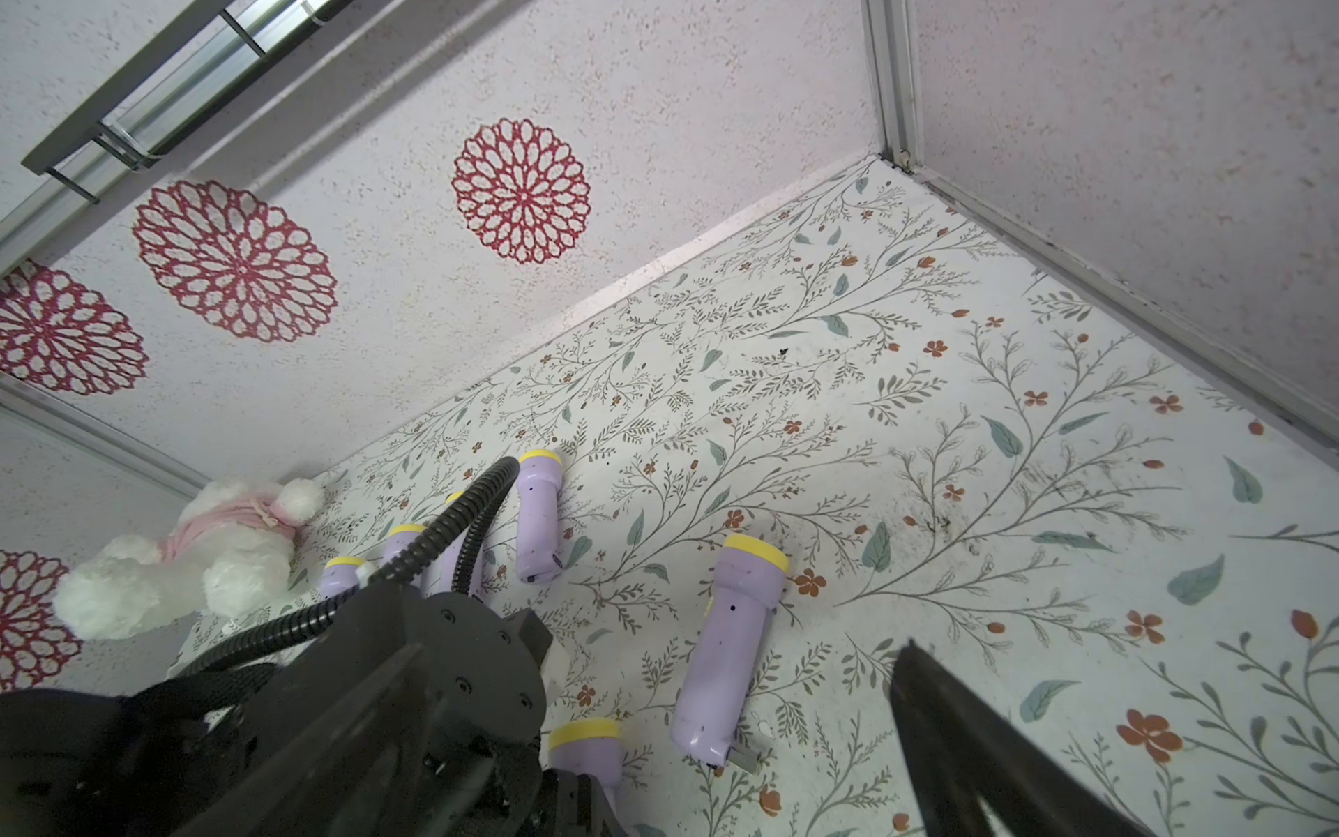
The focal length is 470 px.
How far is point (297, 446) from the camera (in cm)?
78.8
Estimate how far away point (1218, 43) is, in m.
0.266
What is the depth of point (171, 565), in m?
0.535
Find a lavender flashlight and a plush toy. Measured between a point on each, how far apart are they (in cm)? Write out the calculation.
Lavender flashlight: at (750, 565), depth ≈ 29.8 cm
Plush toy: at (216, 568), depth ≈ 50.8 cm
Gap across the image ≈ 54.7 cm
Depth gap = 50.8 − 29.8 = 21.0 cm
Total distance = √(gap across the image² + depth gap²) = √(54.7² + 21.0²) = 58.6 cm
